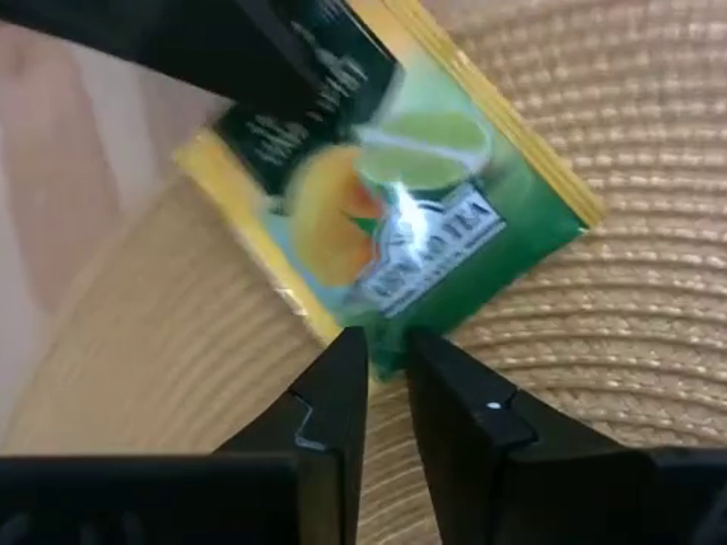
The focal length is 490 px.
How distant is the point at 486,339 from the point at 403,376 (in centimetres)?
2.0

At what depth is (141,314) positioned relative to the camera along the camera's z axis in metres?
0.137

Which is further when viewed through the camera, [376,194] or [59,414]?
[59,414]

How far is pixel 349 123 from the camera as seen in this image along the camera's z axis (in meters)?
0.107

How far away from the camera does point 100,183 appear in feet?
0.491

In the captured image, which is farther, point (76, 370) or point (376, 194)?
point (76, 370)

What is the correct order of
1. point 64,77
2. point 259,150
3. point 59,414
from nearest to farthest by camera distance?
point 259,150 → point 59,414 → point 64,77

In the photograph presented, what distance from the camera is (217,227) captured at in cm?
13.2

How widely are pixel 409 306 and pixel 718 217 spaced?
2.43 inches

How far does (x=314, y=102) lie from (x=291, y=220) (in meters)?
0.026

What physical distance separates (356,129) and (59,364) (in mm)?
113

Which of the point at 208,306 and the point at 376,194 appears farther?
the point at 208,306

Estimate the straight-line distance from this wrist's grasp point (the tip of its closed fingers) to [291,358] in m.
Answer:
0.027

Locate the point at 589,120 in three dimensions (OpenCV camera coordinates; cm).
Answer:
(4.8, -3.2, 10.5)

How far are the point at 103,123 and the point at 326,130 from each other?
0.288ft

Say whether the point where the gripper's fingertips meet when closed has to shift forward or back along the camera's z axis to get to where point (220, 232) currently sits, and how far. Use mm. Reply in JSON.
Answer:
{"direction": "forward", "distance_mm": 22}

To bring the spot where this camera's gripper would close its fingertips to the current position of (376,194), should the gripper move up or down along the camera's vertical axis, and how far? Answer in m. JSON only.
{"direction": "up", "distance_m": 0.035}

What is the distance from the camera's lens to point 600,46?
0.349 feet

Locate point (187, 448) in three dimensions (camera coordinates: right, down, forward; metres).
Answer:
(-0.046, 0.046, 0.126)

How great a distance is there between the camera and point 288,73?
98 millimetres

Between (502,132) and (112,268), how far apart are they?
0.113 metres

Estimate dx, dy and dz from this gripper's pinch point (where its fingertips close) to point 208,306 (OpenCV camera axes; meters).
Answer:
(-0.048, -0.009, 0.020)

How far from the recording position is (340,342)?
9.6 cm

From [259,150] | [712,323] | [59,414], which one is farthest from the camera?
[59,414]

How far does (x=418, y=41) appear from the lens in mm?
105

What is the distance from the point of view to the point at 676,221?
3.87 inches

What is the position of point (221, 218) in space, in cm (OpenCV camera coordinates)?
(-3.8, -1.5, 13.2)
